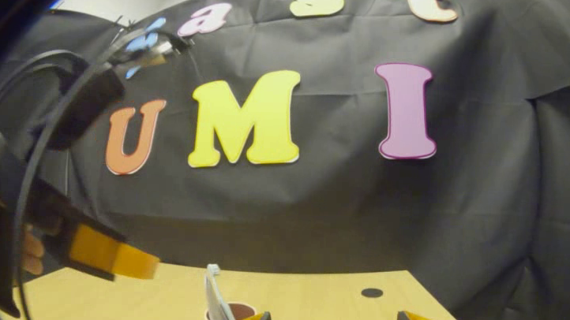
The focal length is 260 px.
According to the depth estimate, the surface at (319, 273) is 0.657 m from the camera.
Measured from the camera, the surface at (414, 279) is 0.534 m away.
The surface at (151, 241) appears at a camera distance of 0.764 m.
